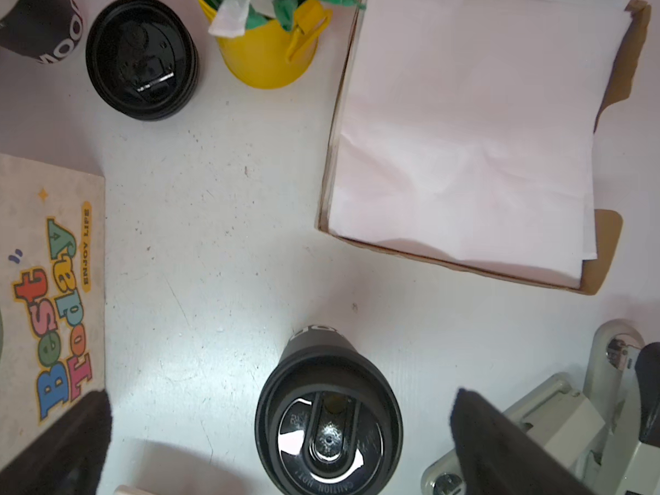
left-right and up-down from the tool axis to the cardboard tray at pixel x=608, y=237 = Right by 24.5 centimetres, then down by 5.7 centimetres
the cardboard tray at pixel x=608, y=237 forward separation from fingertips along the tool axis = 17.5 centimetres
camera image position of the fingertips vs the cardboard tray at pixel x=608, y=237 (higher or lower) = Lower
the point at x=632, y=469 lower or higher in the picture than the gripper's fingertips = Lower
